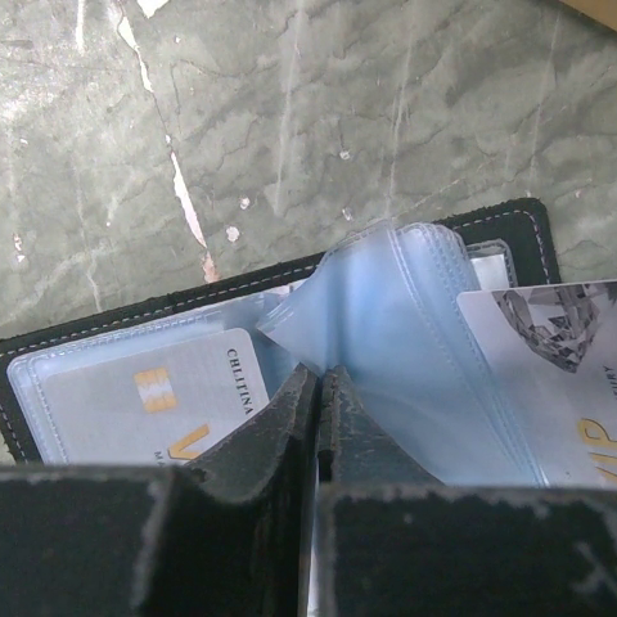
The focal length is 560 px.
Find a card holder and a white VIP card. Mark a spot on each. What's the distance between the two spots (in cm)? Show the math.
Card holder: pixel (505, 228), depth ≈ 14.3 cm
White VIP card: pixel (142, 408), depth ≈ 14.3 cm
Gap in the image plane ≈ 10.5 cm
Depth gap = 14.3 - 14.3 = 0.0 cm
Straight-line distance = √(gap in the image plane² + depth gap²) = √(10.5² + 0.0²) = 10.5 cm
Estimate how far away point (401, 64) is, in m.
0.138
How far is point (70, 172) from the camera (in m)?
0.146
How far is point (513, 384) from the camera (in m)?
0.135
